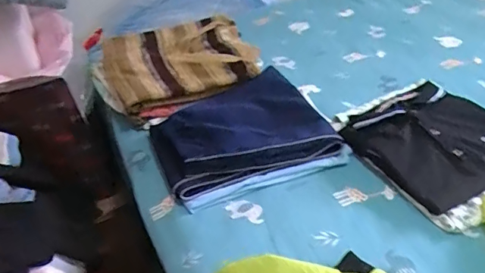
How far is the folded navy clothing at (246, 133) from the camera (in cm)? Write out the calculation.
Edges: (168, 185), (326, 119)
Actual size ≈ 30.9 cm
Size in pixels = √((326 - 168)² + (185 - 119)²) = 171 px
Focal length ≈ 450 px
Distance = focal length · actual size / size in pixels = 450 · 30.9 / 171 = 81.3 cm
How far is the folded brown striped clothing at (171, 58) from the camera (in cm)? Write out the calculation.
Edges: (104, 79), (255, 48)
Actual size ≈ 31.6 cm
Size in pixels = √((255 - 104)² + (79 - 48)²) = 154 px
Distance = focal length · actual size / size in pixels = 450 · 31.6 / 154 = 92.3 cm
